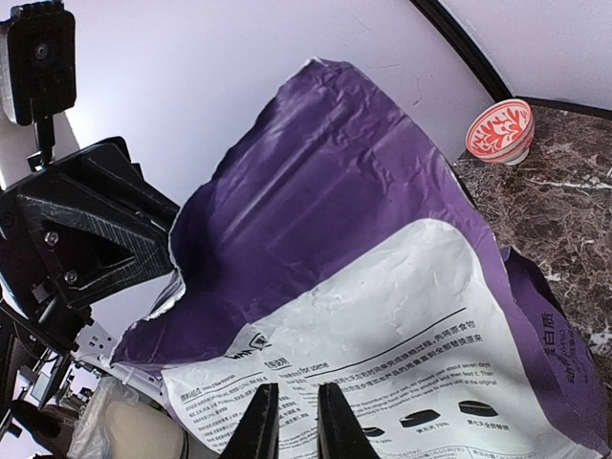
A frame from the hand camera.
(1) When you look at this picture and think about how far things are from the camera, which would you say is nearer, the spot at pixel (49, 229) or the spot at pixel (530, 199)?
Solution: The spot at pixel (49, 229).
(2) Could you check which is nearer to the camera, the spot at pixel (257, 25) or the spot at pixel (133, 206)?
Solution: The spot at pixel (133, 206).
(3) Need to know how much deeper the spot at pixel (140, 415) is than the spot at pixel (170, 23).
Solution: Roughly 0.194 meters.
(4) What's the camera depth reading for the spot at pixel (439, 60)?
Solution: Roughly 0.509 meters.
